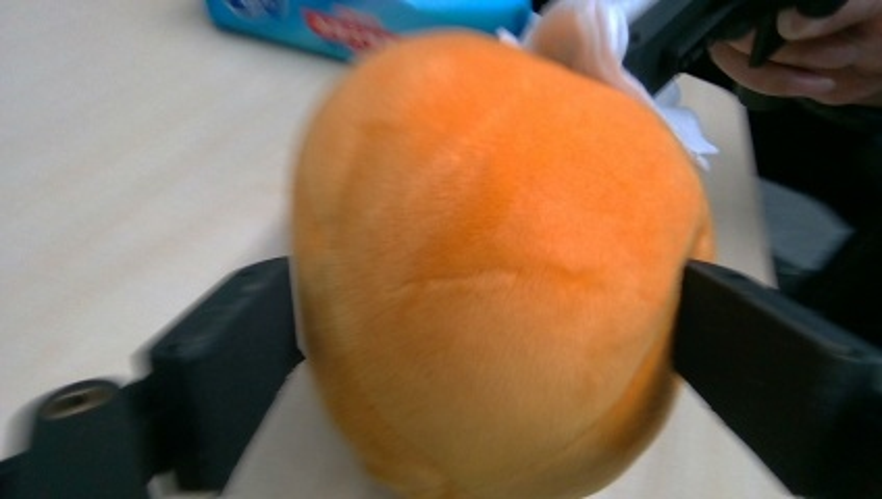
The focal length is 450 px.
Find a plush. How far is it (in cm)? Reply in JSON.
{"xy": [489, 271], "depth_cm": 7.5}
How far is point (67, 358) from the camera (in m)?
0.142
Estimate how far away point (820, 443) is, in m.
0.060
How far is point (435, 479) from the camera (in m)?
0.090
